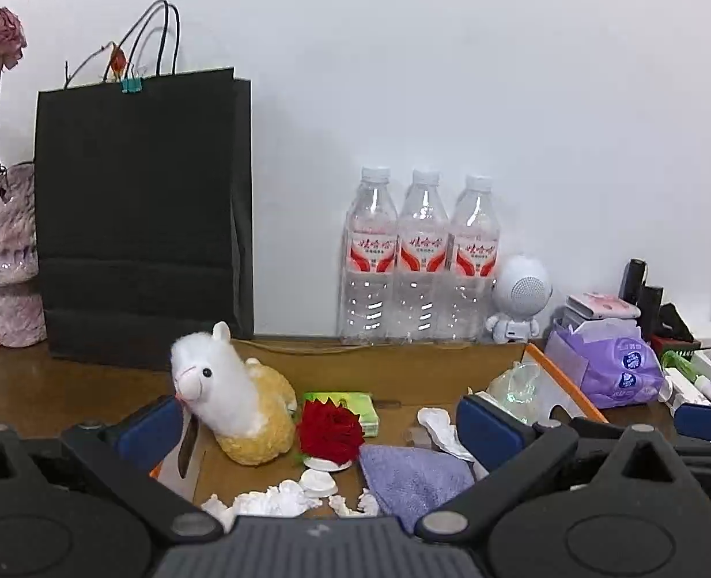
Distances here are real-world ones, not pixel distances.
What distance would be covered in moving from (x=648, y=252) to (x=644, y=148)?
16.4 centimetres

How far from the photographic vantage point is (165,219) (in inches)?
15.59

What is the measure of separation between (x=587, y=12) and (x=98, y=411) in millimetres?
778

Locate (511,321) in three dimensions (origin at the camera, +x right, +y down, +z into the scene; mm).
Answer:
(201, 42, 529)

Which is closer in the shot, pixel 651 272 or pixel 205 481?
pixel 205 481

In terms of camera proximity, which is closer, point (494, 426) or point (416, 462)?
point (494, 426)

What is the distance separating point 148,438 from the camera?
10.7cm

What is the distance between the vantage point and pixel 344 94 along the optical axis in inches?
18.64

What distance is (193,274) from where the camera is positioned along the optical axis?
0.414 meters

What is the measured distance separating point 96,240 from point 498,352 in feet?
1.427

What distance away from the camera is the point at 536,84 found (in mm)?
480

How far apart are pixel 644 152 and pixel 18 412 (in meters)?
0.864

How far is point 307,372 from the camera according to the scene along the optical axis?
1.296 ft

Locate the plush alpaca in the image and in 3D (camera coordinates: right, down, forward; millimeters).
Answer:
(230, 396), at (-85, 74, 281)

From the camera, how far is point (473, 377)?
0.416 meters

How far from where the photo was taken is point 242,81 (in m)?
0.425

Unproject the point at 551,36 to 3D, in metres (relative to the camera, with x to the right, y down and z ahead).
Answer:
(0.268, -0.333, 0.458)

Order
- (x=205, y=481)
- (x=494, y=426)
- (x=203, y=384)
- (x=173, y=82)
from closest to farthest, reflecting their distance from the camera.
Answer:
(x=494, y=426) < (x=203, y=384) < (x=205, y=481) < (x=173, y=82)
